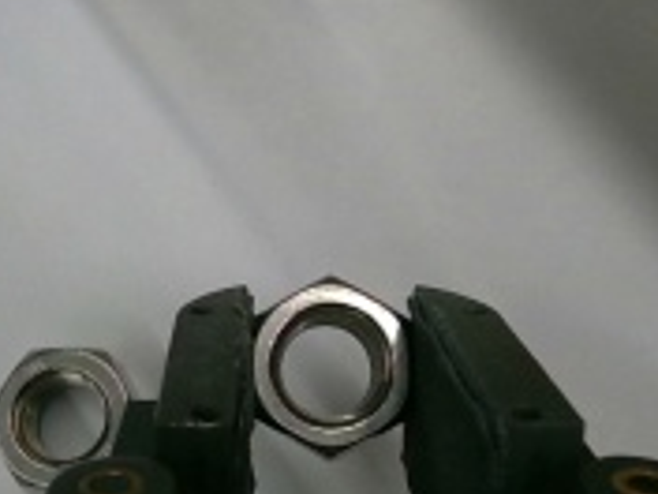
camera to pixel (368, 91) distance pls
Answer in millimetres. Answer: 149 millimetres or so.
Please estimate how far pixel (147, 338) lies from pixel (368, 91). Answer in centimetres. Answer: I'd say 5.9 centimetres.
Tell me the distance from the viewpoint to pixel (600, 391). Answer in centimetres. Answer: Around 13.4 centimetres.
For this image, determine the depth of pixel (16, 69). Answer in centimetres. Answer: Pixel (16, 69) sits about 14.8 centimetres away.
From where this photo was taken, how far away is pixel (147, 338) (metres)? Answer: Around 0.133 metres.
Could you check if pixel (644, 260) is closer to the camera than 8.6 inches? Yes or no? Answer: Yes.
